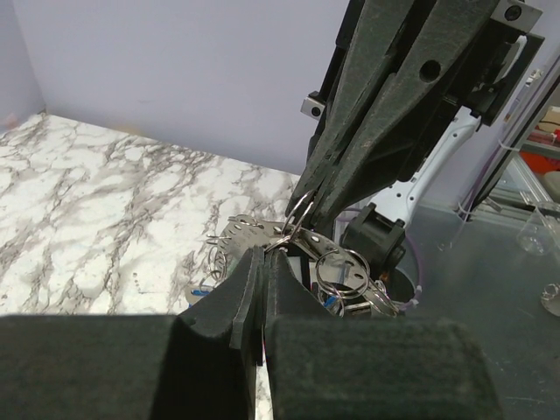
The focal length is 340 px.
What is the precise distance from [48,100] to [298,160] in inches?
24.72

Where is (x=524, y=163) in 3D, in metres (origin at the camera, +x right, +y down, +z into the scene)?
(0.753, -0.159, 1.057)

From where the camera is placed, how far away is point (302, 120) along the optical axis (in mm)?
751

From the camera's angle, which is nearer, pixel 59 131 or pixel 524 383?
pixel 524 383

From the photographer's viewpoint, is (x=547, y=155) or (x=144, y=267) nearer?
(x=144, y=267)

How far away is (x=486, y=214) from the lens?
0.806m

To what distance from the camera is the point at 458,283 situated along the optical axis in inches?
24.77

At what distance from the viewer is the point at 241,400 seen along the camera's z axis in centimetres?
6.9

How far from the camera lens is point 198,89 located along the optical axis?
2.447ft

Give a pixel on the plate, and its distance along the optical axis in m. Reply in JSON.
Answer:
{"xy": [249, 229], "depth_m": 0.163}

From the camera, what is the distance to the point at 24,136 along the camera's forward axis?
2.416 ft

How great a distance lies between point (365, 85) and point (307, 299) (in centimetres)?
9.8

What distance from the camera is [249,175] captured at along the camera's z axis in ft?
2.518

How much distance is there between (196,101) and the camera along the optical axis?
76.2 centimetres

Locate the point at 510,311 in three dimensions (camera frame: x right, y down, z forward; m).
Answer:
(0.403, 0.171, 0.600)

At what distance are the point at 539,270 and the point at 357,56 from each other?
0.755 metres

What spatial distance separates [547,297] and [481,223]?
0.203 metres

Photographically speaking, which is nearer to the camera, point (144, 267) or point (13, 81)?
point (144, 267)

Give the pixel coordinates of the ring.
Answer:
(298,213)
